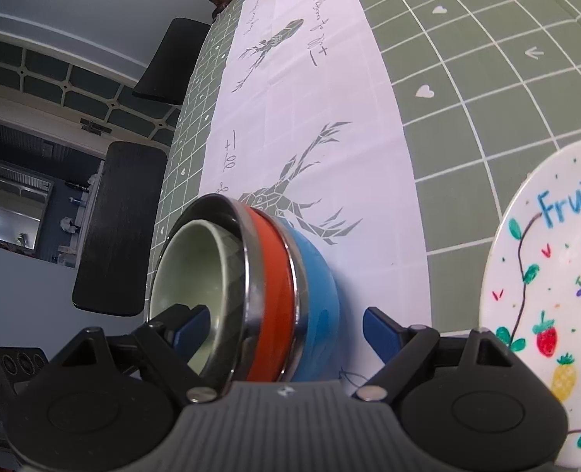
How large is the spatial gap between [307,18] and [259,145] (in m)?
0.22

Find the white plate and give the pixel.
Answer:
[551,310]

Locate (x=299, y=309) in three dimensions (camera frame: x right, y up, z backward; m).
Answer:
(0.004, -0.030, -0.119)

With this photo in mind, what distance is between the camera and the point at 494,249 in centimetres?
10.4

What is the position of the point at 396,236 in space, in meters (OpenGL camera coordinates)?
(0.066, 0.000, -0.173)

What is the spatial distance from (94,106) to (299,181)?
186.8cm

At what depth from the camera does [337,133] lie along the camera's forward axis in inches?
9.13

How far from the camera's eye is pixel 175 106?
4.879 ft

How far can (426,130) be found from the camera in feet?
0.56

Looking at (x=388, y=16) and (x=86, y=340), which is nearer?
(x=86, y=340)

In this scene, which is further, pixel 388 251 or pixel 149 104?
pixel 149 104

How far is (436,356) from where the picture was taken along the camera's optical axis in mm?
80

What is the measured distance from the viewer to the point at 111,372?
56 millimetres

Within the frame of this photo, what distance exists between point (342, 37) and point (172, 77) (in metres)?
0.62

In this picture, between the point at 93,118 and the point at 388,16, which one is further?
the point at 93,118

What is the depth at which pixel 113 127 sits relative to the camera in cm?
162.4

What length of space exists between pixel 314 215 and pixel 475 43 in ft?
0.64

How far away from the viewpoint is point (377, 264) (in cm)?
17.7
